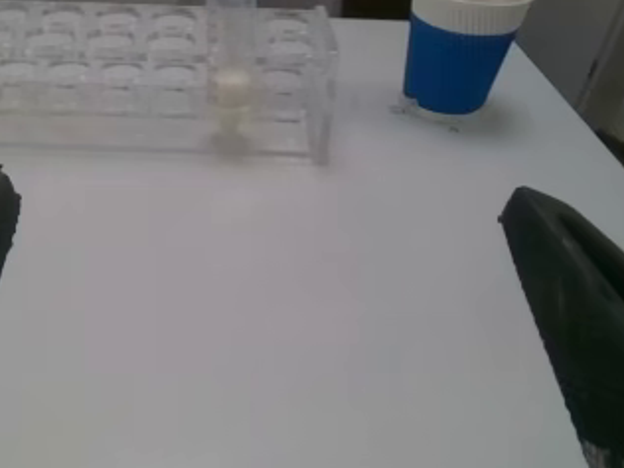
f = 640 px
**How far does the camera sit from point (459, 76)?**
Depth: 17.7 inches.

**Which is further into the scene, point (494, 149) or point (155, 305)?**
Point (494, 149) is deeper.

**Can you measure point (461, 249) to point (494, 149)?**
Best guess: 4.5 inches.

**How far does the camera sit from point (461, 249)?**
14.5 inches from the camera.

**camera to point (311, 293) distance pls**
The camera is 12.9 inches from point (311, 293).

**Is the camera closer to point (360, 226) than to point (433, 143)? Return a boolean.**
True

